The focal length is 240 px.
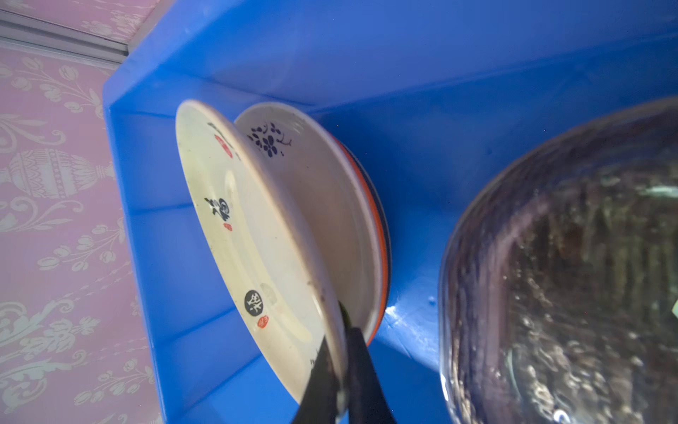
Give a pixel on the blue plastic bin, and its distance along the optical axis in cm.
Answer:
(147, 183), 16.6 cm

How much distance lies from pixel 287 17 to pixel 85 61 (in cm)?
62.1

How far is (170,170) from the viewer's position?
0.175m

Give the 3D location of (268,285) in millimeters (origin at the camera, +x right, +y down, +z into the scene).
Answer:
(-51, 52, 167)

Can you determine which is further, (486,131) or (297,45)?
(486,131)

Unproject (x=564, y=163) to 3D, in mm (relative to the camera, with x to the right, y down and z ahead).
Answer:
(71, -13, 75)

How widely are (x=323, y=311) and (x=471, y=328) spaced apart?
0.229ft

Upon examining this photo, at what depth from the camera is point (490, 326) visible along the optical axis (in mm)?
100

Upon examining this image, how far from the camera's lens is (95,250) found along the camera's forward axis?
0.467 metres

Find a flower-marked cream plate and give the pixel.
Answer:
[311, 183]

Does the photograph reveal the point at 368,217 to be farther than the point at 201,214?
No

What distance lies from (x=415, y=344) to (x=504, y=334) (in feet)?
0.190

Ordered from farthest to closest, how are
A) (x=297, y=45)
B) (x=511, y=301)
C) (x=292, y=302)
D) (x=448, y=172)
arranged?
(x=292, y=302) → (x=448, y=172) → (x=511, y=301) → (x=297, y=45)

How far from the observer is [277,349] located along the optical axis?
16.3 cm

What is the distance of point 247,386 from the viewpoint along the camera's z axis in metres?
0.214

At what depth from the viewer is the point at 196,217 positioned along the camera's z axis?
0.631 ft

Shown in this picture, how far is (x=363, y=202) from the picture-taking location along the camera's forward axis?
10.4 centimetres

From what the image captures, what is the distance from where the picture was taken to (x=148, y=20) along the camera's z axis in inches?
14.01

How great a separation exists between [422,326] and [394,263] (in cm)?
3.7
